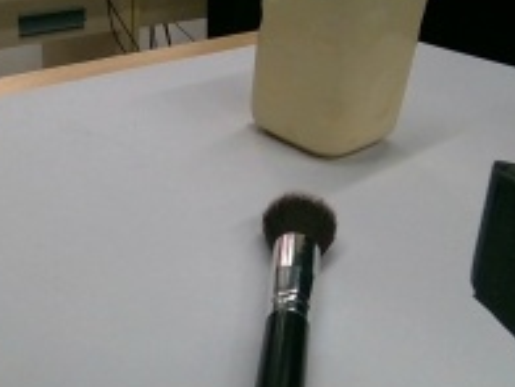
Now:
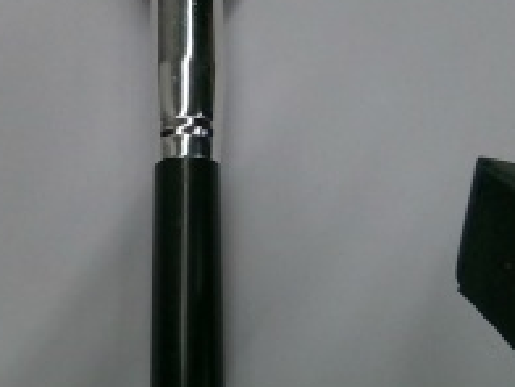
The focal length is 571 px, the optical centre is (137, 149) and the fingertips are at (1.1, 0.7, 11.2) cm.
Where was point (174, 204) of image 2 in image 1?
[275, 332]
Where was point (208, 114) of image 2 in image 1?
[306, 294]
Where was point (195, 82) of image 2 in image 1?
[299, 278]
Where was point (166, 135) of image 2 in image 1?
[276, 298]
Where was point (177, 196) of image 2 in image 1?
[277, 327]
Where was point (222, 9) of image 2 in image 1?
[319, 259]
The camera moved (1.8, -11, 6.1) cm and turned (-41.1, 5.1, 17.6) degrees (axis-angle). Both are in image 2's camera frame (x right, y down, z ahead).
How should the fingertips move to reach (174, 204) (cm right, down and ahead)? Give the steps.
Match in image 1: (275, 332)
Lens distortion: small
With the camera's turn undone = (275, 332) rotated by (41.1, -5.1, -17.6) degrees = (211, -137)
Parallax in y = -137 - 204 = -341 px
Pixels from centre = -137 - 149 = -286 px
Depth = (focal length * move down - pixels from centre * move ahead) / parallax = (571 * (-11) - (-286) * 6.1) / (-341) = (-6281 - (-1744.6)) / (-341) = -4536.4 / (-341) = 13.3 cm
Right of the camera = (x - centre x) * depth / focal length = (174 - 137) * 13.3 / 571 = 0.9 cm
Down from the camera = (y - centre y) * depth / focal length = (204 - 149) * 13.3 / 571 = 1.3 cm
Offset = (right, down, depth) - fingertips = (0.9, 1.3, 13.3) - (1.1, 0.7, 11.2) = (-0.2, 0.6, 2.1) cm
Between the fingers? no
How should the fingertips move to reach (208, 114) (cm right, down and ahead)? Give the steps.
Match in image 1: (306, 294)
Lens distortion: small
With the camera's turn undone = (306, 294) rotated by (41.1, -5.1, -17.6) degrees = (237, -191)
Parallax in y = -191 - 114 = -305 px
Pixels from centre = -191 - 149 = -340 px
Depth = (focal length * move down - pixels from centre * move ahead) / parallax = (571 * (-11) - (-340) * 6.1) / (-305) = (-6281 - (-2074)) / (-305) = -4207 / (-305) = 13.8 cm
Right of the camera = (x - centre x) * depth / focal length = (208 - 137) * 13.8 / 571 = 1.7 cm
Down from the camera = (y - centre y) * depth / focal length = (114 - 149) * 13.8 / 571 = -0.8 cm
Offset = (right, down, depth) - fingertips = (1.7, -0.8, 13.8) - (1.1, 0.7, 11.2) = (0.6, -1.5, 2.6) cm
Between the fingers? no
